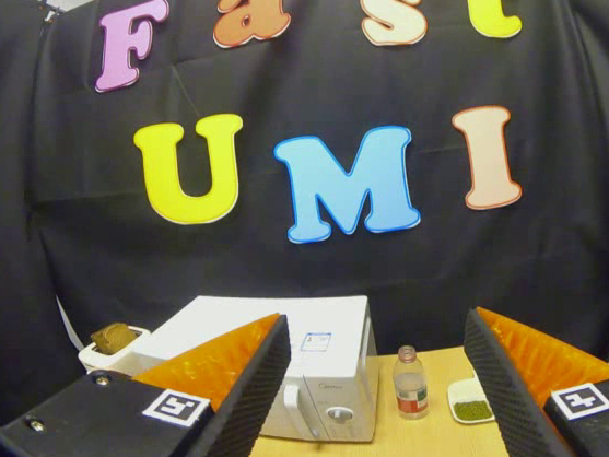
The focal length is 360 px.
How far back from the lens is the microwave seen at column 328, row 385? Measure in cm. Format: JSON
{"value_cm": 46.3}
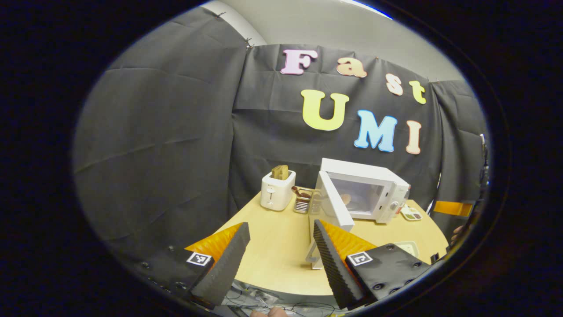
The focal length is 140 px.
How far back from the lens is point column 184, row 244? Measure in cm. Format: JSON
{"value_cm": 55.1}
